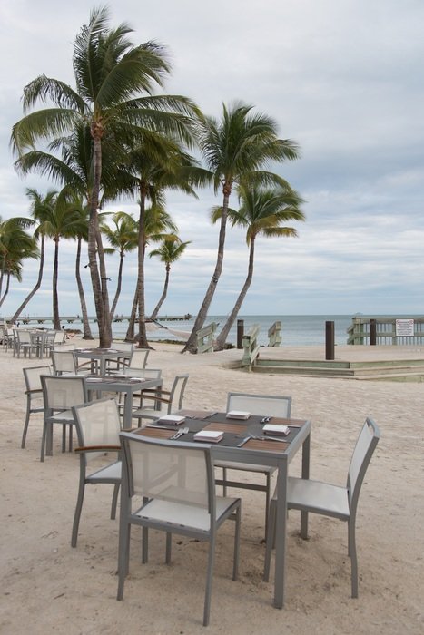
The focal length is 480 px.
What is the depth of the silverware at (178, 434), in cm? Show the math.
Endpoints: (170, 438), (188, 428)
Actual size ≈ 12.3 cm
Apparent size = sqrt((188 - 170)^2 + (438 - 428)^2) = 21 px
Depth = focal length * actual size / apparent size = 480 * 12.3 / 21 = 281.1 cm
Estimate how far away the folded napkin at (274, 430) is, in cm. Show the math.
Endpoints: (262, 429), (289, 430)
Actual size ≈ 16.5 cm
Apparent size = sqrt((289 - 262)^2 + (430 - 429)^2) = 27 px
Depth = focal length * actual size / apparent size = 480 * 16.5 / 27 = 293.3 cm
